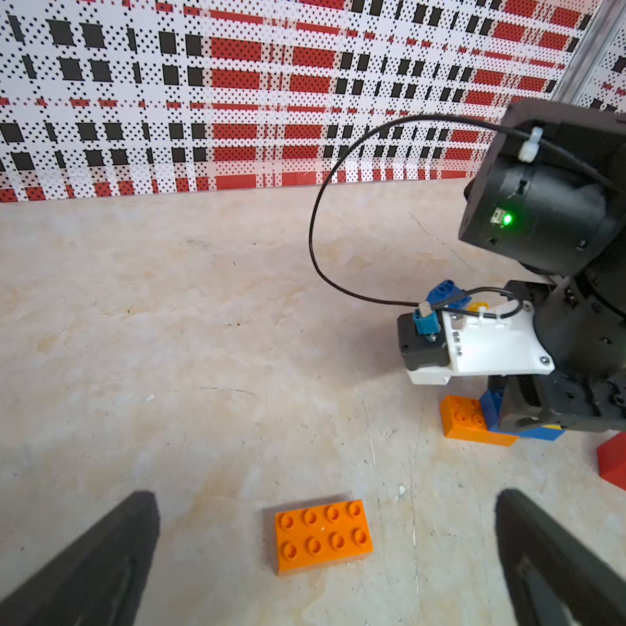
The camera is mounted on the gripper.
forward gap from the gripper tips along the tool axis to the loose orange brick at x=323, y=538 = 8.2cm
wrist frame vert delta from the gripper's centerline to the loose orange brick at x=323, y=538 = 14.4cm down
